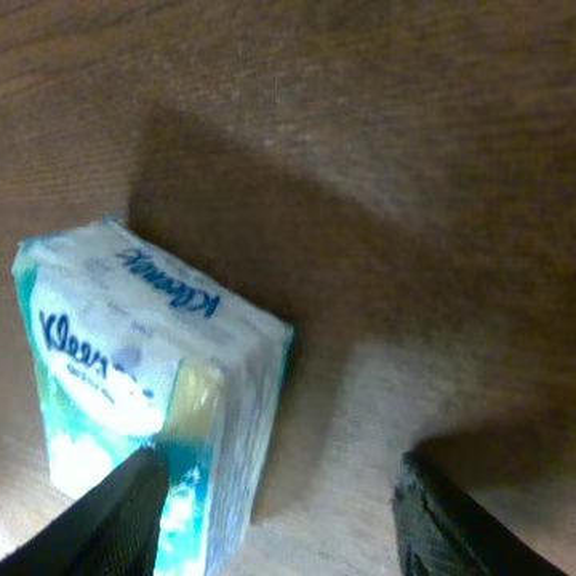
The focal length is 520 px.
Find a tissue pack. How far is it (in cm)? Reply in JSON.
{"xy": [159, 352], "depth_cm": 8.6}
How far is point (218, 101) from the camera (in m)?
0.09
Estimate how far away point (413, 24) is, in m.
0.07
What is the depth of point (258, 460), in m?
0.11
